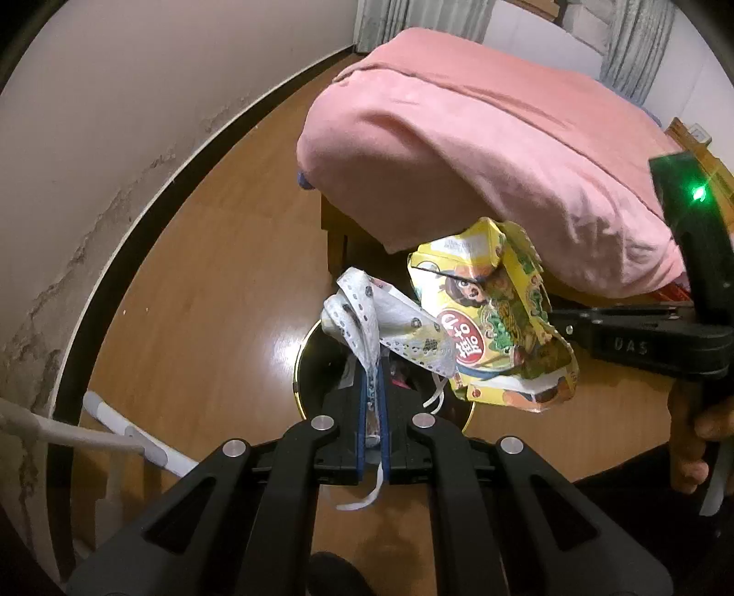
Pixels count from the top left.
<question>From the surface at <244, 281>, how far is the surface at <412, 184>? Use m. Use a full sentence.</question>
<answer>The 3D distance between the surface at <244, 281> and the surface at <412, 184> comes to 0.487 meters.</answer>
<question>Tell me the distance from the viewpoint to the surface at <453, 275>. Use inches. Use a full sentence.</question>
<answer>In this image, the depth of the surface at <453, 275> is roughly 8.0 inches.</answer>
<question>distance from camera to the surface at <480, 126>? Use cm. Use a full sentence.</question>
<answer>The surface at <480, 126> lies at roughly 33.9 centimeters from the camera.</answer>
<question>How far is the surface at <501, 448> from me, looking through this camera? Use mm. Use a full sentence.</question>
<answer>From the viewpoint of this photo, the surface at <501, 448> is 61 millimeters away.</answer>
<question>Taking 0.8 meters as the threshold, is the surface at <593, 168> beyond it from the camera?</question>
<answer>no</answer>
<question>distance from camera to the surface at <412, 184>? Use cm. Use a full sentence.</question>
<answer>The camera is separated from the surface at <412, 184> by 31.7 centimeters.</answer>
